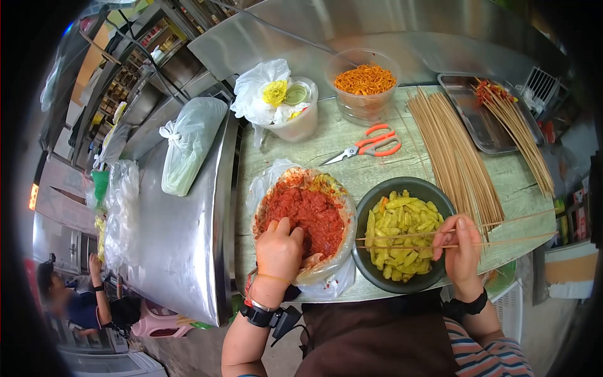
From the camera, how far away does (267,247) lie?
0.315 meters

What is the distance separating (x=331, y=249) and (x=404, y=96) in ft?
1.535

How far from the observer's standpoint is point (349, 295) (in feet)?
1.188

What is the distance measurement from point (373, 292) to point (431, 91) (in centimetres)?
58.0

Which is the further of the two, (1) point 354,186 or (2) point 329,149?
(2) point 329,149

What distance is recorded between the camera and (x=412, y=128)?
424mm

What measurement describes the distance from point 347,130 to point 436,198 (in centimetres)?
27.8

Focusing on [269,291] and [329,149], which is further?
[329,149]

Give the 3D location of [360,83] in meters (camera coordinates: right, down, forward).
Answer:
(0.109, -0.254, 0.362)

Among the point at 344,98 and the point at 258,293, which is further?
the point at 344,98

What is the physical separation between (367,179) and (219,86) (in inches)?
18.85

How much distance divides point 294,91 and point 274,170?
216 mm

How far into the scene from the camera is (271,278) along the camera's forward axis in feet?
0.965

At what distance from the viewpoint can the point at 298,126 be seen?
0.423 m

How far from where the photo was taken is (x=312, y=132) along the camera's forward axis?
49.2 cm

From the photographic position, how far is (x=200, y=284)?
347 mm

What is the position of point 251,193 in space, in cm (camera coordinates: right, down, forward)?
(-14.2, -1.4, 45.2)

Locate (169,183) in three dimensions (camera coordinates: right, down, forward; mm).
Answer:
(-347, -40, 380)

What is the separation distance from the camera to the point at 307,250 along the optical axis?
0.383 meters

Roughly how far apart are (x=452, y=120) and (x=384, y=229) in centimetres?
35.9

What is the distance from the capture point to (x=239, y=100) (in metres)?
0.377
